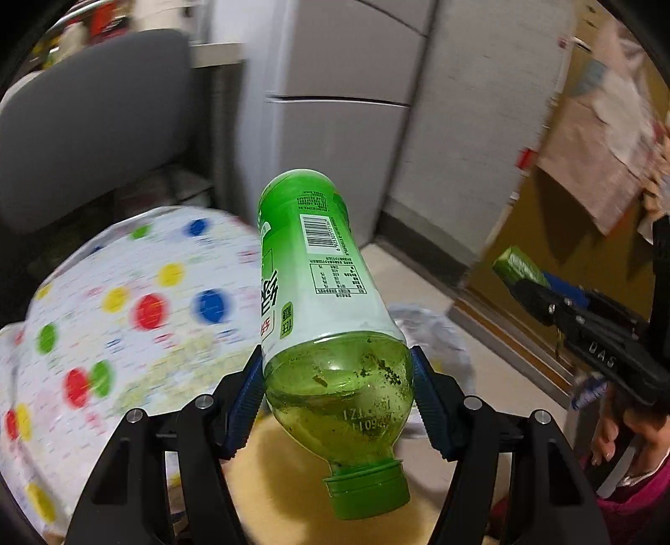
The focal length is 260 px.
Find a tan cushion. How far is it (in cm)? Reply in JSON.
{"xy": [292, 481], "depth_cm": 16.0}
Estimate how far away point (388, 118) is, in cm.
63.7
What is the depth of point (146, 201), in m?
0.495
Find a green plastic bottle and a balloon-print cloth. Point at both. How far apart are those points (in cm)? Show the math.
Green plastic bottle: pixel (322, 302), depth ~ 10.1 cm
Balloon-print cloth: pixel (125, 315), depth ~ 21.0 cm
Gap in the image plane ~ 22.8 cm
Depth gap = 21.0 - 10.1 = 10.9 cm
Total distance = sqrt(gap in the image plane**2 + depth gap**2) = sqrt(22.8**2 + 10.9**2) = 25.3 cm
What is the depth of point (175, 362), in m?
0.188
